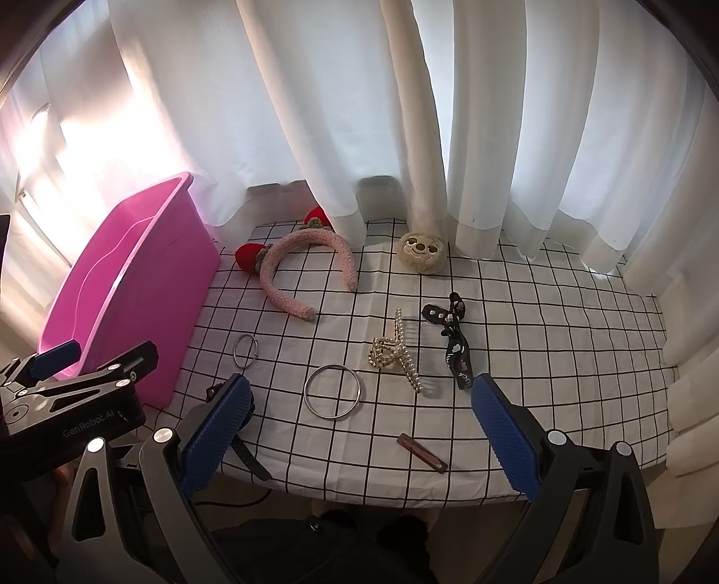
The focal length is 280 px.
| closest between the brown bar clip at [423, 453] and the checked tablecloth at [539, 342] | the brown bar clip |
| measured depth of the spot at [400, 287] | 40.0 cm |
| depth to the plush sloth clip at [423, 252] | 37.9 cm |
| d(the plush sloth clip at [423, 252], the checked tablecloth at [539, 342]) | 21.3 cm |
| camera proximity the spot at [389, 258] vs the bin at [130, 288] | the bin at [130, 288] |
